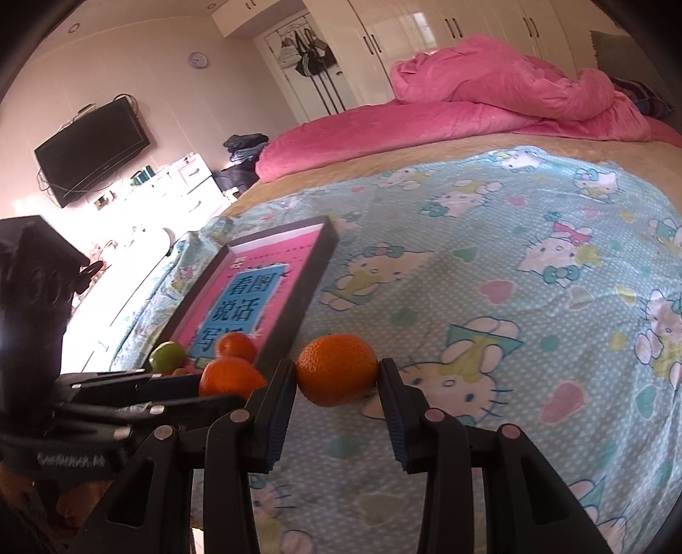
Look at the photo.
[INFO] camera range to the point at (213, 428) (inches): 2.7
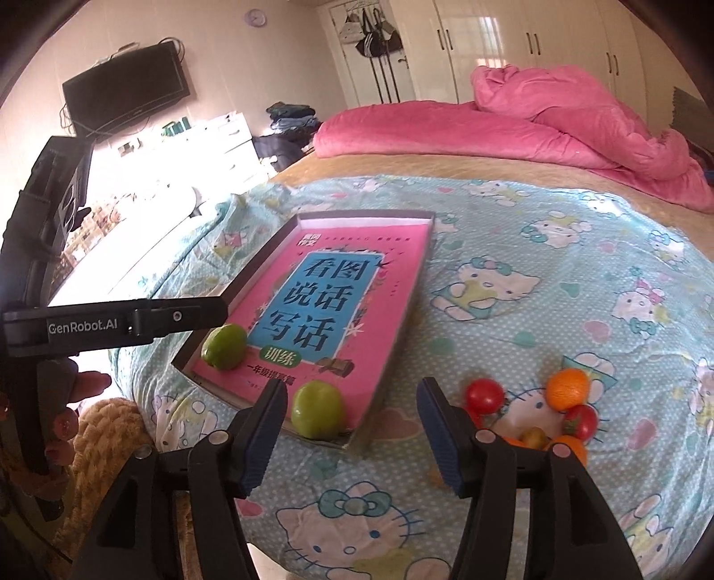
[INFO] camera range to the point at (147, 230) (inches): 37.4
